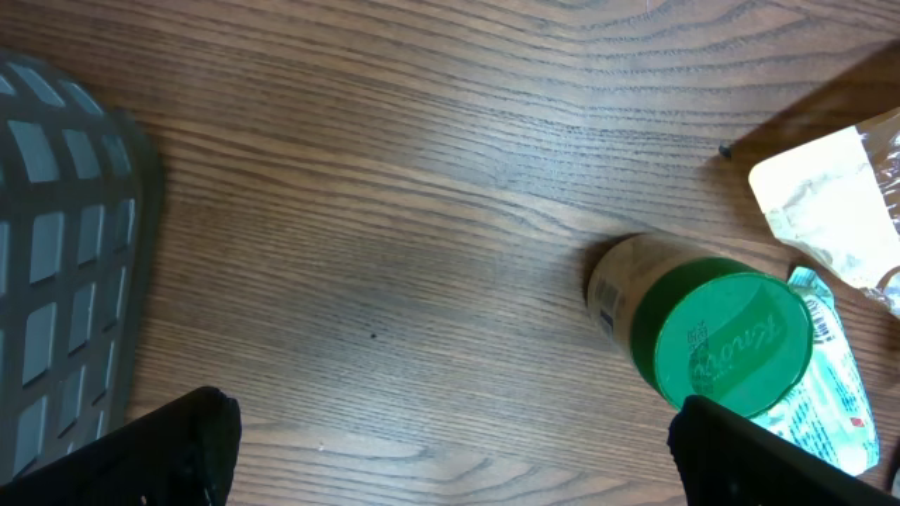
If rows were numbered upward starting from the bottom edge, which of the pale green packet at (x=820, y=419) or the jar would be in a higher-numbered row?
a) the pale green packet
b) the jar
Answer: b
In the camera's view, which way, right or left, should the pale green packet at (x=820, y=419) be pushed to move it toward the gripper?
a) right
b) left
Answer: b
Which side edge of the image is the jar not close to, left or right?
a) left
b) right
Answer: a
